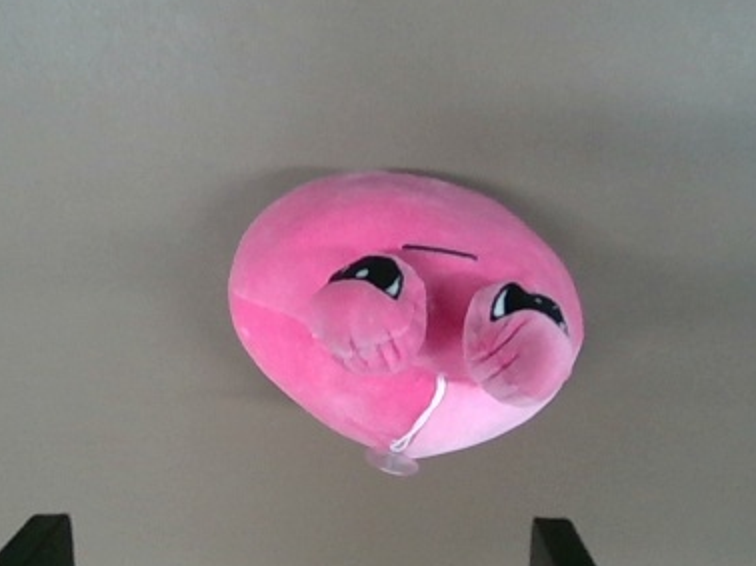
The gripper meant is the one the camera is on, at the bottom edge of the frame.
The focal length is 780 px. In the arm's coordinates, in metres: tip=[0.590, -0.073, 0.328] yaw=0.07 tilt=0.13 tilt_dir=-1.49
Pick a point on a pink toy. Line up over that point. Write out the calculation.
Pink toy: pixel (399, 303)
Going straight down, the gripper lands at: (323, 346)
Offset right in the picture ~ 0.030 m
Offset up in the picture ~ 0.017 m
Picture right, in the arm's axes = (cos(yaw), sin(yaw)) = (cos(0.07), sin(0.07)) = (0.998, 0.070)
Picture up, in the arm's axes = (-sin(yaw), cos(yaw)) = (-0.070, 0.998)
Move = offset right * picture right + offset up * picture up = 0.030 * (0.998, 0.070) + 0.017 * (-0.070, 0.998) = (0.029, 0.019) m
Target = tip + move = (0.590, -0.073) + (0.029, 0.019) = (0.619, -0.054) m
Distance to move = sqrt(0.029**2 + 0.019**2) = 0.035 m
Lined up already (within 0.02 m)? 0.035 >= 0.02, so no
